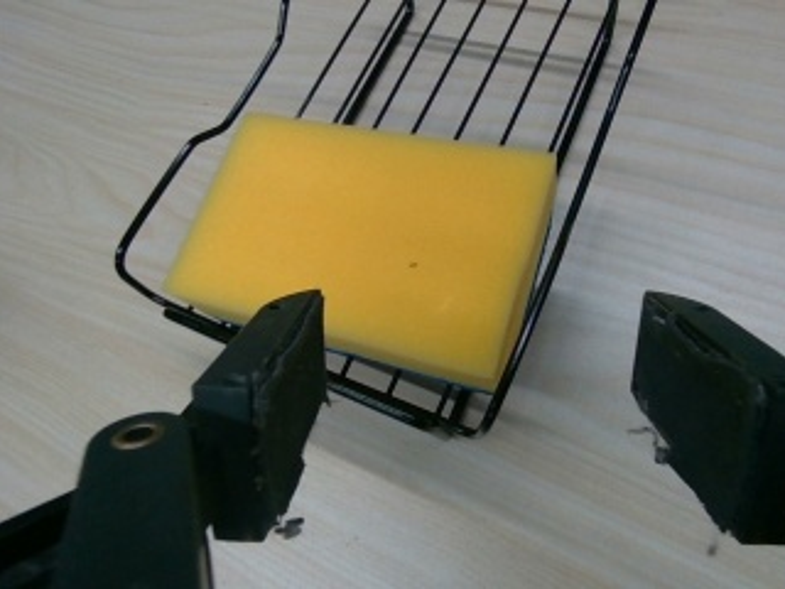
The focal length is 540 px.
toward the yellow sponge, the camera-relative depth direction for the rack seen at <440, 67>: closer
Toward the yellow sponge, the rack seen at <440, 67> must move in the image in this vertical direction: down.
